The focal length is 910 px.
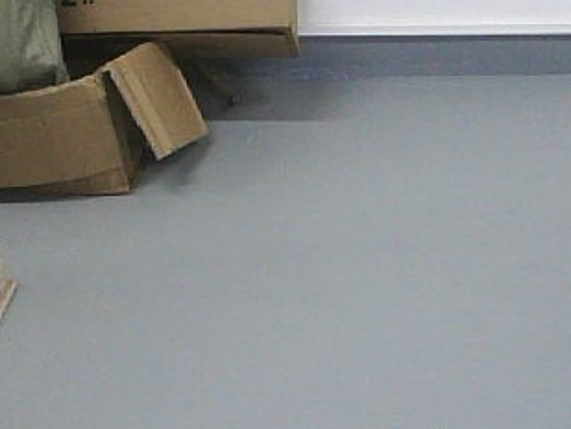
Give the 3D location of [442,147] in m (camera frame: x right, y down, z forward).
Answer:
(0.355, -0.152, 2.060)

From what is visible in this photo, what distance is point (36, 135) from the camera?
183.4 centimetres

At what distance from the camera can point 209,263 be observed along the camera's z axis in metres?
1.730

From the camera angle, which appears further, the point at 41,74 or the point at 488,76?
the point at 488,76

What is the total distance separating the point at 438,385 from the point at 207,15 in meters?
0.990

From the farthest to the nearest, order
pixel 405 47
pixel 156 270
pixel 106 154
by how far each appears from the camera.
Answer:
1. pixel 405 47
2. pixel 106 154
3. pixel 156 270

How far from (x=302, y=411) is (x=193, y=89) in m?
1.124

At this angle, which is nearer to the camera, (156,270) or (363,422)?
(363,422)

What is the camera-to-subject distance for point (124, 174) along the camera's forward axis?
1942 mm

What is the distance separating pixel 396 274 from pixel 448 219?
8.51 inches

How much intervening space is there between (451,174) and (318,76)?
0.582m

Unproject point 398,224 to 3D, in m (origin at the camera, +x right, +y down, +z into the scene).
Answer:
(0.224, 0.020, 1.809)

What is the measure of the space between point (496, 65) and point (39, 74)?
115.4cm

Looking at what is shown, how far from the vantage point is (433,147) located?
6.764 feet

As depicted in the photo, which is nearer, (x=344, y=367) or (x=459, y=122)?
(x=344, y=367)

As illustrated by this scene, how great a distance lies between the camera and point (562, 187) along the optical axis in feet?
6.220

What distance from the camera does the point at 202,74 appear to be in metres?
2.302

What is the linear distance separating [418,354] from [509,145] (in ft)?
2.437

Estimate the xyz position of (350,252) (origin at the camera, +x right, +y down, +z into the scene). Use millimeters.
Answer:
(124, 72, 1740)

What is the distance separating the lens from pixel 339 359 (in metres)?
1.485

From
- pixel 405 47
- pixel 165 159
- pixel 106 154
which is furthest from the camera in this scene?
pixel 405 47

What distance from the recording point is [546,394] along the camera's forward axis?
1.394 meters

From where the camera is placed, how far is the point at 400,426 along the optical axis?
1.347 m
